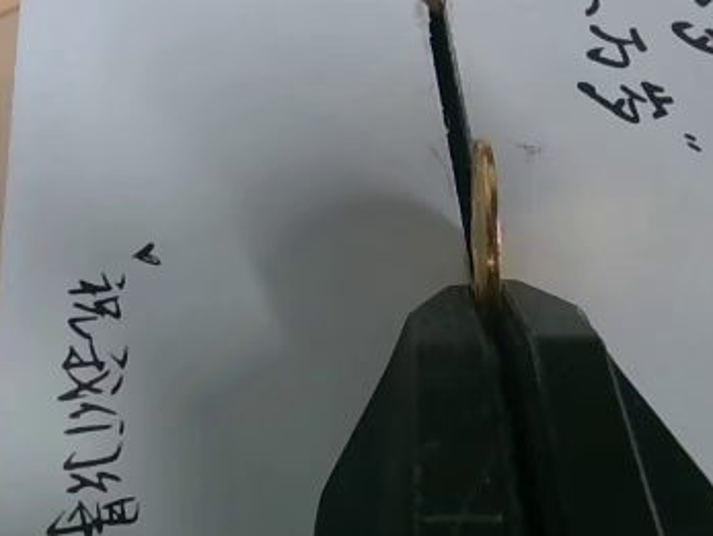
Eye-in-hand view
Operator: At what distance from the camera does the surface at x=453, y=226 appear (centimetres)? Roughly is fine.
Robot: 11 cm
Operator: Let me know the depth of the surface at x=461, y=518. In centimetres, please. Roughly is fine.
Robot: 6 cm
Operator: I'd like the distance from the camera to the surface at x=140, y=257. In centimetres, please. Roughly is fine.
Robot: 11 cm
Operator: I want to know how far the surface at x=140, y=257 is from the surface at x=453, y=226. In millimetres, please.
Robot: 43 mm
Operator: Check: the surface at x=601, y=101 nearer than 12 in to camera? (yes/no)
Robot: Yes
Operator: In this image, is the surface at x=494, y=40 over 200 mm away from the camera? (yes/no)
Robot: No
